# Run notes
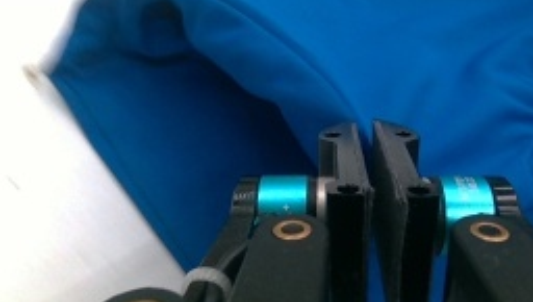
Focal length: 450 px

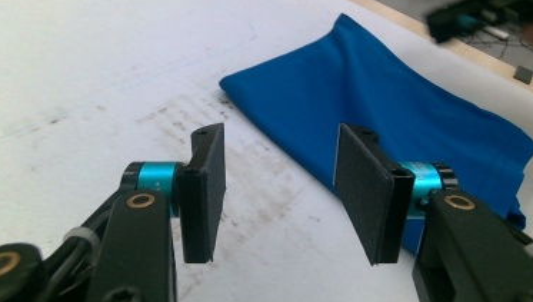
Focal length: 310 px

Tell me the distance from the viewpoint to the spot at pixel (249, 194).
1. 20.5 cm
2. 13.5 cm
1
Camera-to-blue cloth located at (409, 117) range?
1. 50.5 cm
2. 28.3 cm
2
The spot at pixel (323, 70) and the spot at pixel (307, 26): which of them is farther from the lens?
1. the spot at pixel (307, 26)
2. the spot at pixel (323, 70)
1
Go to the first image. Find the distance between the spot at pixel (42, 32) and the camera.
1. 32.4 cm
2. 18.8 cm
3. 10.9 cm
2
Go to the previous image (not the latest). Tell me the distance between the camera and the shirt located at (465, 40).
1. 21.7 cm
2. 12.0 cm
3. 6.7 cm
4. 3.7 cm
1
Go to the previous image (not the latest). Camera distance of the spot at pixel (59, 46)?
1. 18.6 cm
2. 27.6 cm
1
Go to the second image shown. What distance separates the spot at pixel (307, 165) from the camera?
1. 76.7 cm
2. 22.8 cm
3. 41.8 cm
2
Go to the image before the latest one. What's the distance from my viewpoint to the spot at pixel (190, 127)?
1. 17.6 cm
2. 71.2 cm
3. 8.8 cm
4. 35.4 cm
1
